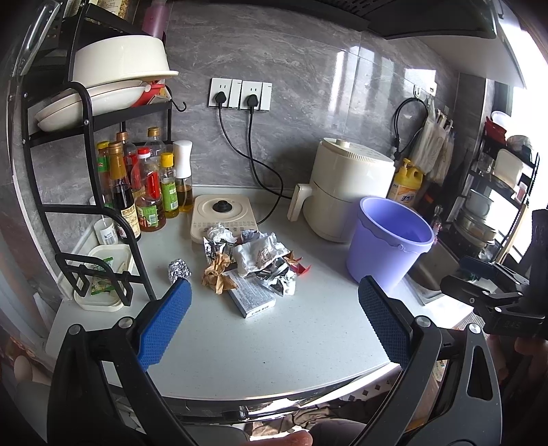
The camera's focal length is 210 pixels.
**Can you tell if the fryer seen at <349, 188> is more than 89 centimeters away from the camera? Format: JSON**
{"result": false}

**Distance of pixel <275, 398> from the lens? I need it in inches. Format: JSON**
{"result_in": 9}

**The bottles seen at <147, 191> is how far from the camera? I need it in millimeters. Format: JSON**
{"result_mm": 450}

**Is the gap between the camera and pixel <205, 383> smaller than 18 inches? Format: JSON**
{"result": true}

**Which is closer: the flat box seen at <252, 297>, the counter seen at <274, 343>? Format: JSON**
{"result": "counter"}

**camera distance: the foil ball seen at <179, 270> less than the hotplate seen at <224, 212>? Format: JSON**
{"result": true}

